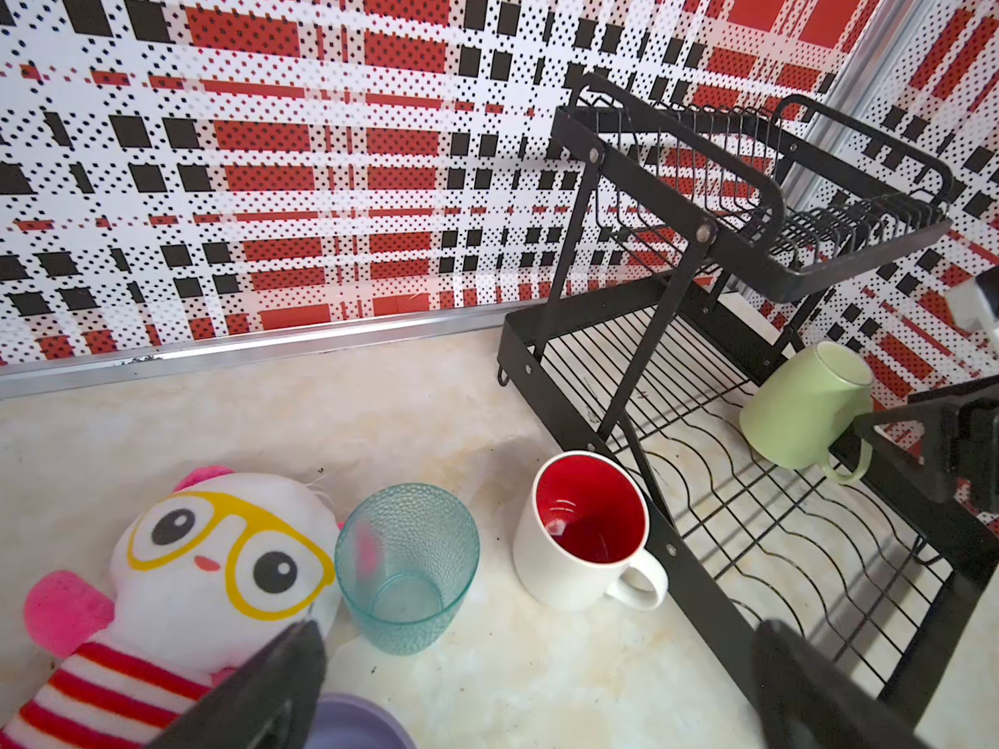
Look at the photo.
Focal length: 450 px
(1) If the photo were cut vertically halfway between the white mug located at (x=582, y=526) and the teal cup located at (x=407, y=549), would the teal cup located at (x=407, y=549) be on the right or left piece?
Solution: left
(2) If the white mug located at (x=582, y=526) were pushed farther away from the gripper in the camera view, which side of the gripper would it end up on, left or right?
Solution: right
